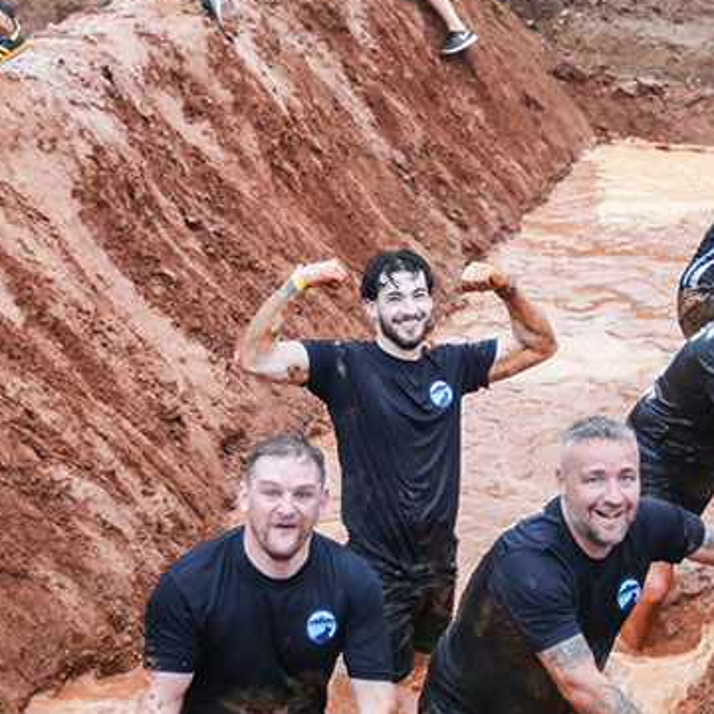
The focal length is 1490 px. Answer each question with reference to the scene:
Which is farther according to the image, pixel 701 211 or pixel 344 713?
pixel 701 211

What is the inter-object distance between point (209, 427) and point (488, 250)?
15.2 feet

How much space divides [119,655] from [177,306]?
7.81 ft

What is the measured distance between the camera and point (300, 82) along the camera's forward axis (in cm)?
1087

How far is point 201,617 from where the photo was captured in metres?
4.64

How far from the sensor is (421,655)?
6285 millimetres

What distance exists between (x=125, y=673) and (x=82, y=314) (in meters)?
1.96

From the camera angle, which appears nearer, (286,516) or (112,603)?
(286,516)

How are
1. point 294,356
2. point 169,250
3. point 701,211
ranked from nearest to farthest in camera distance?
point 294,356 → point 169,250 → point 701,211

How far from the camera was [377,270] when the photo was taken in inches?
220

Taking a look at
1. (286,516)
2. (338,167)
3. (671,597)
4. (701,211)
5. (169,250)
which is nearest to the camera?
(286,516)

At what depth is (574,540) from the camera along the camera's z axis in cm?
449

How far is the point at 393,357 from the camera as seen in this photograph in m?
5.70

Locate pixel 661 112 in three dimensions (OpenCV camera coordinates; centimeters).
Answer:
(328, -264, 1591)

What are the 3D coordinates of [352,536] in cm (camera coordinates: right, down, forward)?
(-2, 70, 583)

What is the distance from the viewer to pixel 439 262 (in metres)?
11.1

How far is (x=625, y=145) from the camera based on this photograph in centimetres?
1568

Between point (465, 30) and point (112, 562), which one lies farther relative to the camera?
point (465, 30)

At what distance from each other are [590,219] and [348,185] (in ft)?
10.2

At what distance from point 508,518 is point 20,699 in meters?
2.66

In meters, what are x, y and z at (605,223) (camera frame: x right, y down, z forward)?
(2.16, -1.16, 12.84)

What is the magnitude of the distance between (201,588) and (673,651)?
2.57 metres

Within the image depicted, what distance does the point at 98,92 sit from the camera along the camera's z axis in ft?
28.3
